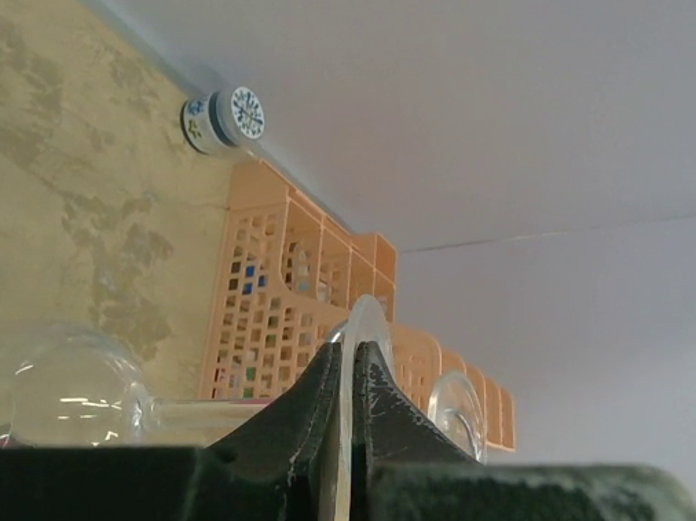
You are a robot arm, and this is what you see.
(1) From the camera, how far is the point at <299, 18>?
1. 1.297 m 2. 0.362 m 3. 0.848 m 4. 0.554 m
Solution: 4. 0.554 m
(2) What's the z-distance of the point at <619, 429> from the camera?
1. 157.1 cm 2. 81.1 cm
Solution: 2. 81.1 cm
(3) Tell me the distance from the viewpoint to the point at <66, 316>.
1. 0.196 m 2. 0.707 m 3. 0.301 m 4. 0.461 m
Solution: 4. 0.461 m
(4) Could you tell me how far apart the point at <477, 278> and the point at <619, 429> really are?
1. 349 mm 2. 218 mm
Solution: 1. 349 mm
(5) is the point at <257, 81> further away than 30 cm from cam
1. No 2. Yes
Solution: 2. Yes
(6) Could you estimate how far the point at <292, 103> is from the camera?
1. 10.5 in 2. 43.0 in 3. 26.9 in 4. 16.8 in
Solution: 3. 26.9 in
